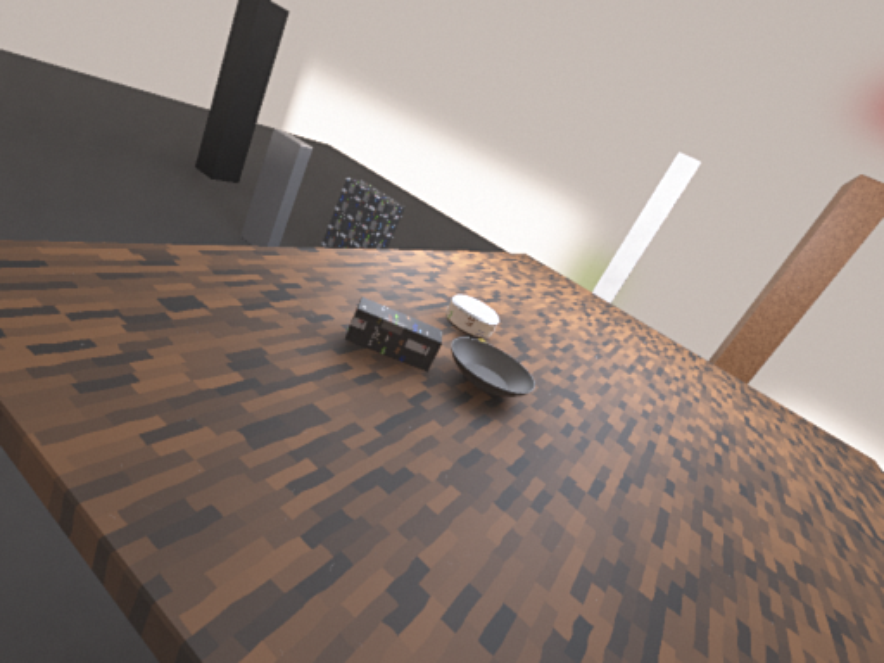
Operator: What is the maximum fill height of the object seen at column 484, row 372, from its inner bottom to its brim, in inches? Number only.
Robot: 1.0
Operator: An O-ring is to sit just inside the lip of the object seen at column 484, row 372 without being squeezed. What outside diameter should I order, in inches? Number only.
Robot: 4.7
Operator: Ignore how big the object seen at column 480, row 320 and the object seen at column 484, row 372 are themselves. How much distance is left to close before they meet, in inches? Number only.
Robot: 3.1
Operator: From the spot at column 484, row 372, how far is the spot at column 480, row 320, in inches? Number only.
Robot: 4.9
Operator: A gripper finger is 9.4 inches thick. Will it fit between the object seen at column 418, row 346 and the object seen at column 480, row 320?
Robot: nope
